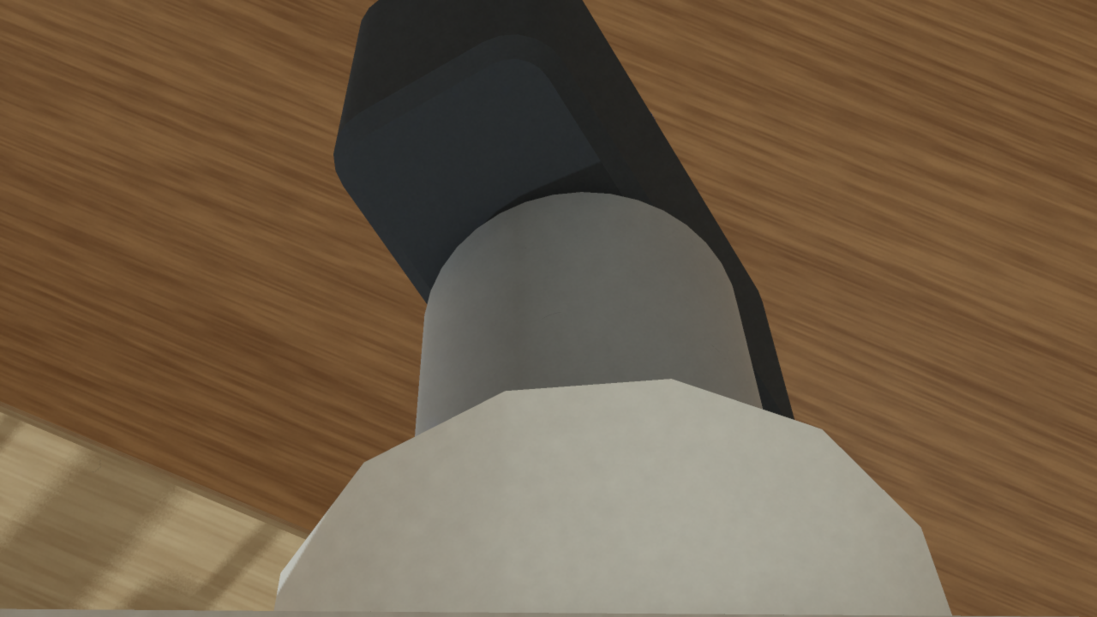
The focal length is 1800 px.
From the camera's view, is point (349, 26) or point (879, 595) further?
point (349, 26)

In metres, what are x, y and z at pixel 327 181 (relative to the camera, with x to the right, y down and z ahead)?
(-0.167, -0.096, 1.355)

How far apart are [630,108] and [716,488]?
13.3 cm

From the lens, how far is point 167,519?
659 millimetres

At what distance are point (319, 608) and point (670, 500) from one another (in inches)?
1.42

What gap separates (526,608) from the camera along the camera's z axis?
150 millimetres

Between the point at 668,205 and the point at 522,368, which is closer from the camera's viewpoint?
the point at 522,368

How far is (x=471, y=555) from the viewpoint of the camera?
0.525ft

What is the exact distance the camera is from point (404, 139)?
0.254m

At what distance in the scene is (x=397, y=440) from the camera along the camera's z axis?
52.48 inches

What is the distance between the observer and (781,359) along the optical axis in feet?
4.394

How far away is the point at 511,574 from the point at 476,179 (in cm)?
11.1

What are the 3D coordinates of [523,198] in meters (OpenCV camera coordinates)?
(-0.004, -0.016, 0.259)

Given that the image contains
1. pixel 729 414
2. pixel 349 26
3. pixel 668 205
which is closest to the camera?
pixel 729 414

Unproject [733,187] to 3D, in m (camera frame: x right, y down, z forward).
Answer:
(0.139, -0.091, 1.354)

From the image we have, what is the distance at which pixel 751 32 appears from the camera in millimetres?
1367

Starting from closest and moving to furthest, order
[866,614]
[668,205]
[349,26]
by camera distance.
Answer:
1. [866,614]
2. [668,205]
3. [349,26]

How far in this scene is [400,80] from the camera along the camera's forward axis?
10.09 inches

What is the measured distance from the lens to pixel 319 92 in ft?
4.470

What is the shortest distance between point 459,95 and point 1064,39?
1199mm

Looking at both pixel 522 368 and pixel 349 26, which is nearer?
pixel 522 368

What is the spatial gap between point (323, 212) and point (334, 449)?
0.179 metres
